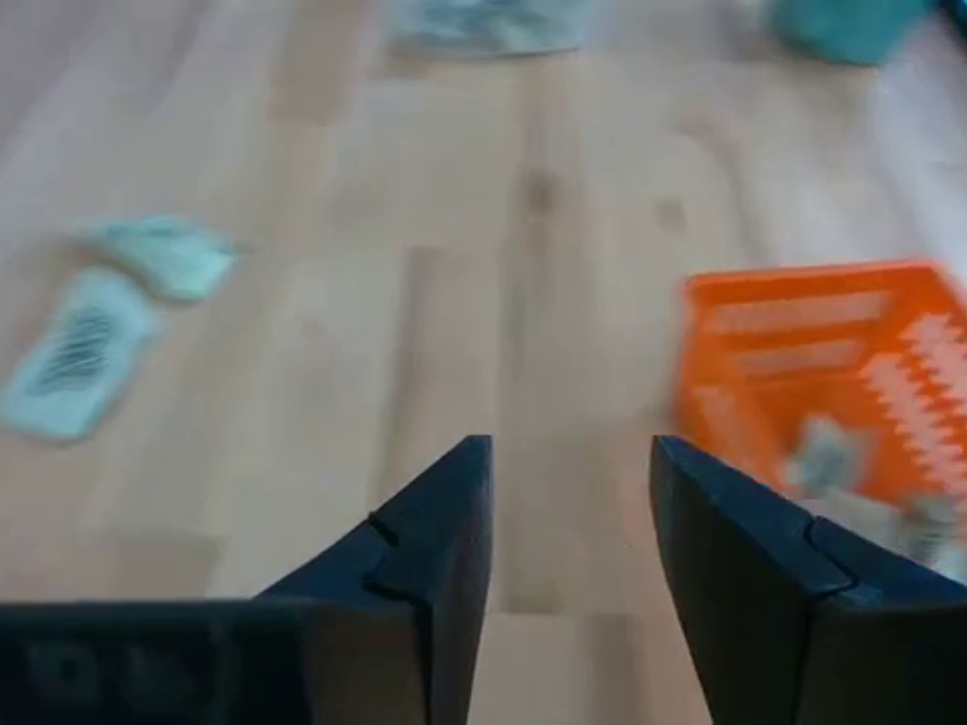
### Under 300 mm from my fingertips to the pale green packet at [73, 371]? (yes/no)
Yes

### Which way is the basket at [857, 343], left or right of the gripper jaws?
Right

### Robot, how far forward along the approach axis is the basket at [857, 343] from your fingertips? A rough figure will do.
158 mm

